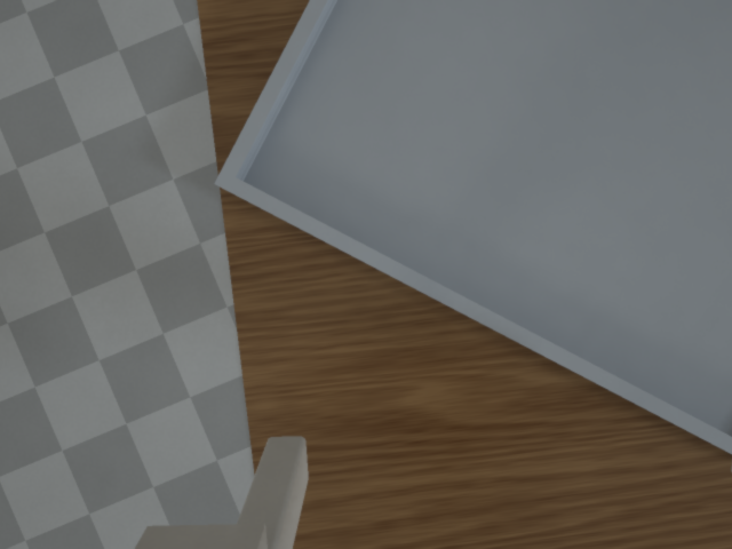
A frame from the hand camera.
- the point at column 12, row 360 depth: 17 cm
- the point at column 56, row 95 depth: 17 cm
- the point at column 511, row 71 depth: 16 cm
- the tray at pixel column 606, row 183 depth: 16 cm
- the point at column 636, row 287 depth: 16 cm
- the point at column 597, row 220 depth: 16 cm
